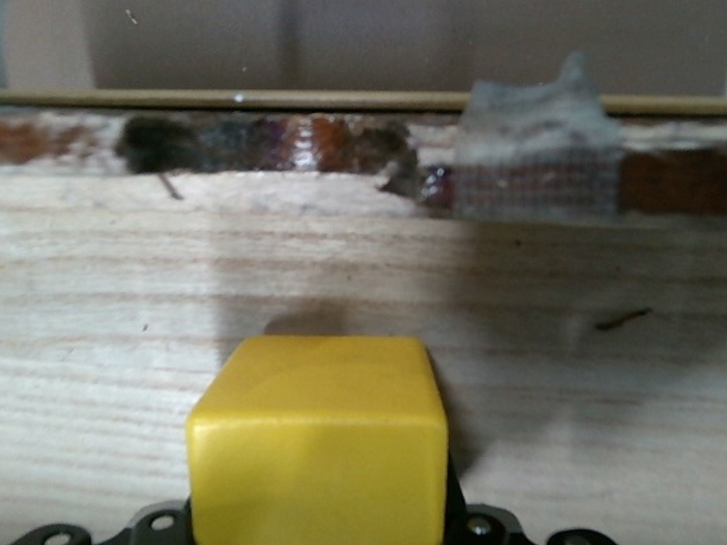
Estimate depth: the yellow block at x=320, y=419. 10.6 cm.
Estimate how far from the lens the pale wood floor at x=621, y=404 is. 15.0 cm.
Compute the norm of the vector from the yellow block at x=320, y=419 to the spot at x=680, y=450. 11.2 cm.
